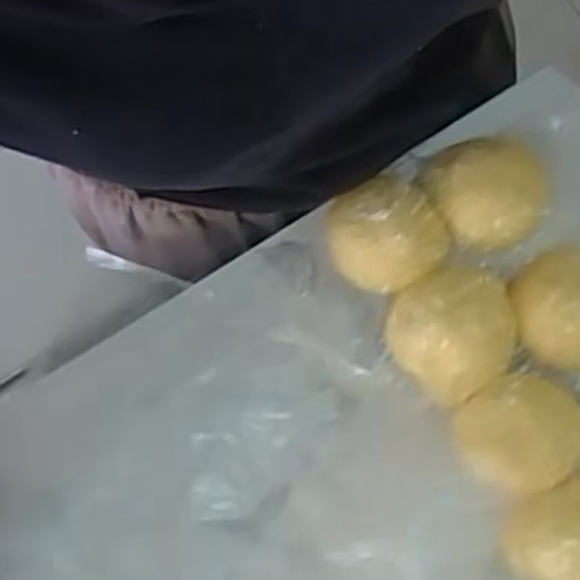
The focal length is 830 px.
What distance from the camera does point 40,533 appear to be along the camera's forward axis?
493 millimetres

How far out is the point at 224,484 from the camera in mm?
495

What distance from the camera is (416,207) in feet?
1.54

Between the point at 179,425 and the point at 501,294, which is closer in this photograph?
the point at 501,294

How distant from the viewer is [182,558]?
19.35 inches

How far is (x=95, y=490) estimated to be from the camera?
501mm

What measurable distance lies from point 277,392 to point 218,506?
7.2cm

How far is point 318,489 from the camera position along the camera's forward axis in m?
0.48

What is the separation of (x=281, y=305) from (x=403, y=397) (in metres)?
0.09

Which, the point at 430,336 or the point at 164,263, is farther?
the point at 164,263

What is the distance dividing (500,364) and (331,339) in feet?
0.33

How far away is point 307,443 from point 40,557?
0.517 feet

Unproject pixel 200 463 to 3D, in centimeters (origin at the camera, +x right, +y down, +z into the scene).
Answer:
(-5.1, 9.9, 49.7)

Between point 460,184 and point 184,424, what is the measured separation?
0.21 m

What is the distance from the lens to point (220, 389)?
1.654 feet

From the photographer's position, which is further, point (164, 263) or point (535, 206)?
point (164, 263)

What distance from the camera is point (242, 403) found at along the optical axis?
1.638 feet

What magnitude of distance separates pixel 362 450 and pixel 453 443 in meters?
0.05

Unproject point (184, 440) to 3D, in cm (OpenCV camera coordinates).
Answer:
(-6.0, 8.7, 50.2)

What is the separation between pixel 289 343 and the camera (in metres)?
0.50

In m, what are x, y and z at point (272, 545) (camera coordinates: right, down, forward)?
(-0.009, 0.145, 0.489)
